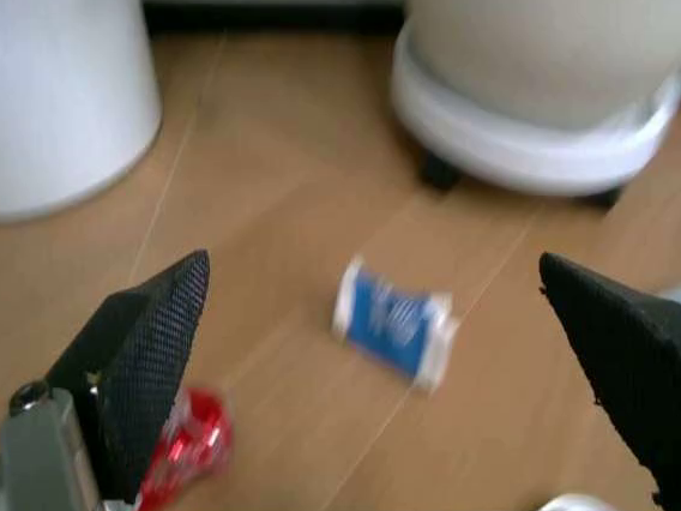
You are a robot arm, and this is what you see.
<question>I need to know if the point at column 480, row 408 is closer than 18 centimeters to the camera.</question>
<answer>no</answer>
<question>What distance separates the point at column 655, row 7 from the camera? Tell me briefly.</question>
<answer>39.0 centimeters from the camera.</answer>
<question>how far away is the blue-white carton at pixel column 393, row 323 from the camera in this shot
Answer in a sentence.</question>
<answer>It's 39.6 centimeters away.</answer>
